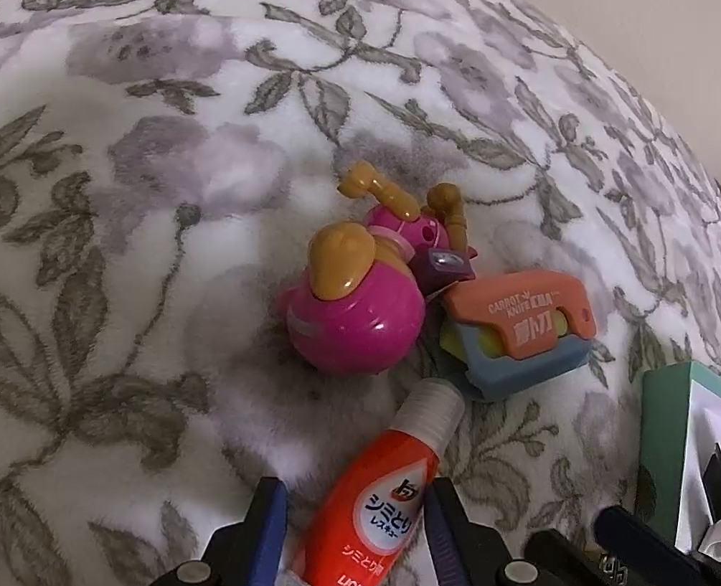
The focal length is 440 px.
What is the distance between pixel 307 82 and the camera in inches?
6.73

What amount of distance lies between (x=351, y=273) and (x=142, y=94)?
117 mm

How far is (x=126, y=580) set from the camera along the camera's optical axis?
0.088 metres

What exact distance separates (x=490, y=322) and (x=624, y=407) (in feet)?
0.337

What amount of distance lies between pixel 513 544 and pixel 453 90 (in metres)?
0.206

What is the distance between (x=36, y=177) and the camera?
119mm

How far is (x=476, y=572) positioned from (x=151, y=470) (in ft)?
0.286

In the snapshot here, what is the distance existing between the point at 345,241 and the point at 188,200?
0.062 metres

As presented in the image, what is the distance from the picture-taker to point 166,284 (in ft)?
0.406

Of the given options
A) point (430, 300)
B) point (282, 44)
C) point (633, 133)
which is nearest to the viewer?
point (430, 300)

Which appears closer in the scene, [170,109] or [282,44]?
[170,109]

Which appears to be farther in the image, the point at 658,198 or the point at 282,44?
the point at 658,198

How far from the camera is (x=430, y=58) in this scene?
212 millimetres

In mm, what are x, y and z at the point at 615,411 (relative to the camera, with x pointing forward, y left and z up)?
(174, -119, -49)

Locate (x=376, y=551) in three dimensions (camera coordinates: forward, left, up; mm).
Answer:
(99, -4, -66)

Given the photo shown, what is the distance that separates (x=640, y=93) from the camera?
1.097 feet

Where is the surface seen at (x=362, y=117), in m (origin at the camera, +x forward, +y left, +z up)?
(0.174, -0.001, 0.074)

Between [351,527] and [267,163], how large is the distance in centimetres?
12.2

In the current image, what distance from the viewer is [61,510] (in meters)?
0.089

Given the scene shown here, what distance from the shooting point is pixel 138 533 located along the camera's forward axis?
0.095 metres

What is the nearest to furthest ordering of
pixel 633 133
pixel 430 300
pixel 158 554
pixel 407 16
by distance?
pixel 158 554, pixel 430 300, pixel 407 16, pixel 633 133

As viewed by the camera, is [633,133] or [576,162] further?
[633,133]

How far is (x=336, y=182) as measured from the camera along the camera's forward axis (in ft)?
0.522
